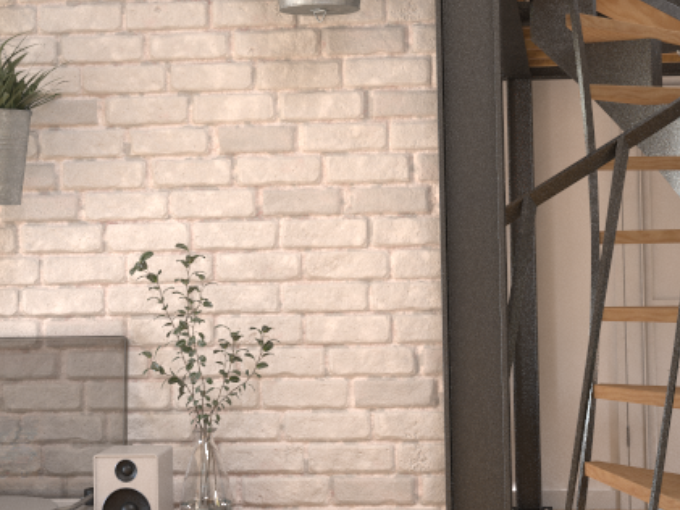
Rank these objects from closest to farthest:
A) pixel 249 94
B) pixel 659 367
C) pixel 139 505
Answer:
pixel 139 505 → pixel 249 94 → pixel 659 367

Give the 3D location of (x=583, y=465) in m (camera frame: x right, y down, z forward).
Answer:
(0.73, 0.63, 4.26)

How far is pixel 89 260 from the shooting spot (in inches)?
129

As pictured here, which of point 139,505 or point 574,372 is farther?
point 574,372

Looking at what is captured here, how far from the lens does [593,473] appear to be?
4199 mm

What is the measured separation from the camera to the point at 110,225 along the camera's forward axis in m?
3.27

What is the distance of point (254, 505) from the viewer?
3246 millimetres

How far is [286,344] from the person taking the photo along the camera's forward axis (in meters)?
3.22

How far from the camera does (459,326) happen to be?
3.12 m

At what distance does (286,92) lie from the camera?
321 centimetres

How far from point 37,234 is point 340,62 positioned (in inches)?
31.1

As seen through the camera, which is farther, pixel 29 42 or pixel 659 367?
pixel 659 367

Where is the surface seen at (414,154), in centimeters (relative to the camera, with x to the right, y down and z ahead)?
(17, -22, 317)

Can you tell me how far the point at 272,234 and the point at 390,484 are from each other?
0.61 metres

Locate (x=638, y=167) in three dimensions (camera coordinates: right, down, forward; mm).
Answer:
(923, -271, 4364)

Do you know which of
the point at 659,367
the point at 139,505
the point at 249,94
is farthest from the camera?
the point at 659,367

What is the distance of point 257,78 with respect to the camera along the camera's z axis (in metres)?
3.21

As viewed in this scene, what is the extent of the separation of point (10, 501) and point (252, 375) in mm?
580

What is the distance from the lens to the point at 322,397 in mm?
3214

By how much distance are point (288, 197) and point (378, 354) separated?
40cm

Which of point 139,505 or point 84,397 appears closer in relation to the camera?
point 139,505

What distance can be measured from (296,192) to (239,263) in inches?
8.0

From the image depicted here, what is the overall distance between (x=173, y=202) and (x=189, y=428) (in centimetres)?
51
